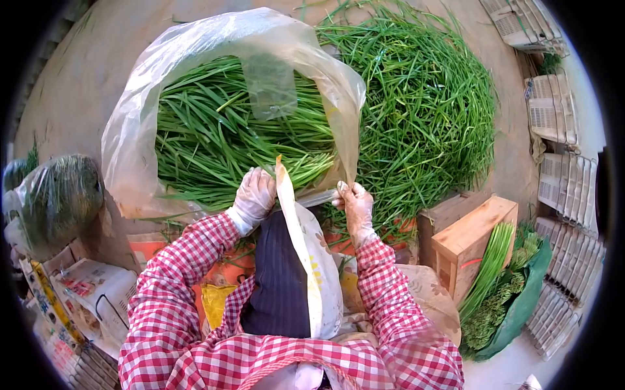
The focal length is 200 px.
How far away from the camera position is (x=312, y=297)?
0.649 ft

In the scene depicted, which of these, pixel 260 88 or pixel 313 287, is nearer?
pixel 313 287

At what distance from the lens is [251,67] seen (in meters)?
0.293

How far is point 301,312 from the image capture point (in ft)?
0.631

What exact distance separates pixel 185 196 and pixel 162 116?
0.198m

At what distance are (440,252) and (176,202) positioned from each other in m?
0.703

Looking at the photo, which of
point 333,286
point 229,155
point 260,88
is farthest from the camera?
point 229,155

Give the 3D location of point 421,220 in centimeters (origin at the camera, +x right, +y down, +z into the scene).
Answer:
(40.3, 8.0, 61.6)

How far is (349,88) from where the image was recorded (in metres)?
0.384

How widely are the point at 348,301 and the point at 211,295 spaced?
355 millimetres

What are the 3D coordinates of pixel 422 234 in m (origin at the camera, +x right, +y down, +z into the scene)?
(0.419, 0.135, 0.628)

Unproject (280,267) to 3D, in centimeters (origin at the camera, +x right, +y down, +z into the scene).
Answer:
(-3.5, 9.2, 24.7)

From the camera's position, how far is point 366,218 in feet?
1.239

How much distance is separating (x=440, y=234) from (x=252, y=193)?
528 millimetres

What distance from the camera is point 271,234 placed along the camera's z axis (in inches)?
12.31

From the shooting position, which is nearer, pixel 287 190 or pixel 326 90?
pixel 287 190

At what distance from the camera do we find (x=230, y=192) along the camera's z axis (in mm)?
406

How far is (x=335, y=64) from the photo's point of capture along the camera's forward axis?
34.2 centimetres

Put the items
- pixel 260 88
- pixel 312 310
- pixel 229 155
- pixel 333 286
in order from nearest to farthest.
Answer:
pixel 312 310 < pixel 333 286 < pixel 260 88 < pixel 229 155

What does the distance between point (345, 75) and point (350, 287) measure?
1.657 feet

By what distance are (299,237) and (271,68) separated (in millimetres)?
296

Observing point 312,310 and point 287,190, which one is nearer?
point 312,310

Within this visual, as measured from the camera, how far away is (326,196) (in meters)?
0.418
